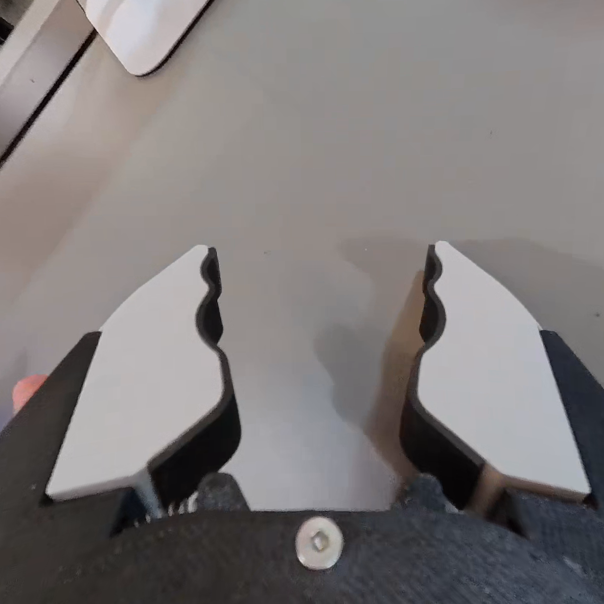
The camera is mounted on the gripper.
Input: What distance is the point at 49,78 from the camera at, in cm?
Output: 36.1
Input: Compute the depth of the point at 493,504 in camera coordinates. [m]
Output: 0.063
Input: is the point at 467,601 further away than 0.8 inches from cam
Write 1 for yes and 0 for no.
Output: 1
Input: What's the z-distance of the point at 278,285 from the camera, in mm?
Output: 181
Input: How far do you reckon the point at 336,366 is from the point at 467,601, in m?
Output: 0.112
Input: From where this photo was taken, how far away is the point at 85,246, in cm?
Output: 27.2
